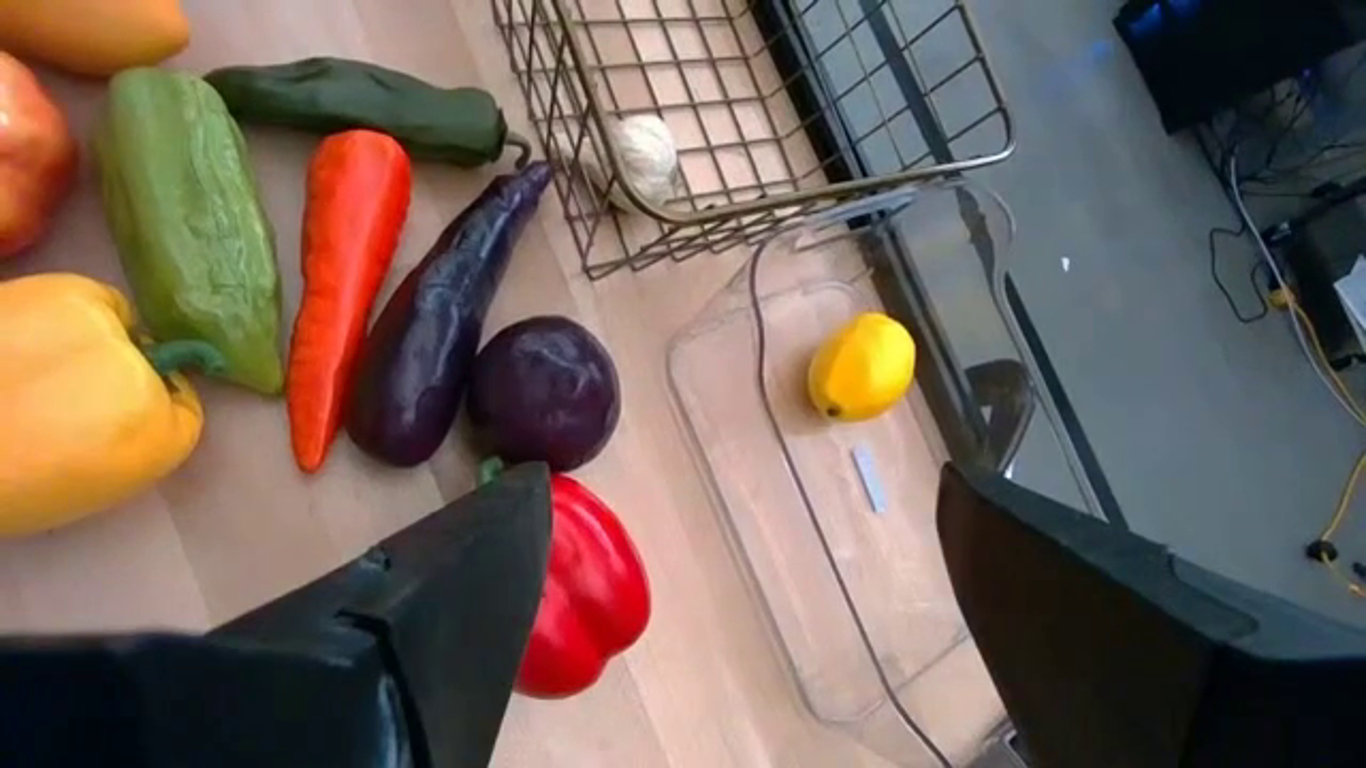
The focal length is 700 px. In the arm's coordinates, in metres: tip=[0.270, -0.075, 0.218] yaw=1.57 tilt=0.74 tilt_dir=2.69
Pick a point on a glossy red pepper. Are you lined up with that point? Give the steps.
Glossy red pepper: at (570, 609)
Where the gripper would land if lowered vertically: (519, 562)
Gap right in the picture ≈ 0.011 m
Gap up in the picture ≈ -0.019 m
Picture right, in the arm's axes = (cos(yaw), sin(yaw)) = (cos(1.57), sin(1.57)) = (0.001, 1.000)
Picture up, in the arm's axes = (-sin(yaw), cos(yaw)) = (-1.000, 0.001)
Move = gap right · picture right + gap up · picture up = 0.011 · (0.001, 1.000) + (-0.019) · (-1.000, 0.001) = (0.019, 0.011) m
Goal = tip + move = (0.270, -0.075) + (0.019, 0.011) = (0.289, -0.064) m
Length of the move = √(0.019² + 0.011²) = 0.022 m
Lined up (within 0.02 m)? 0.022 ≥ 0.02, so no
